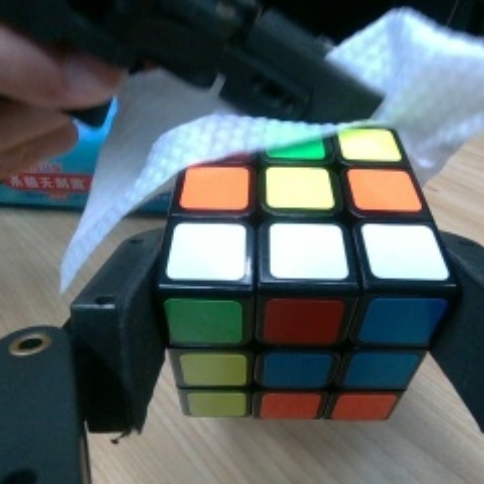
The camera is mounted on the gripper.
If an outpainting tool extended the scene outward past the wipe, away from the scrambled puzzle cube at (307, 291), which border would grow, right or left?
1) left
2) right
2

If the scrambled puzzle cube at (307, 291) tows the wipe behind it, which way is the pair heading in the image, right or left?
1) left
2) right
1

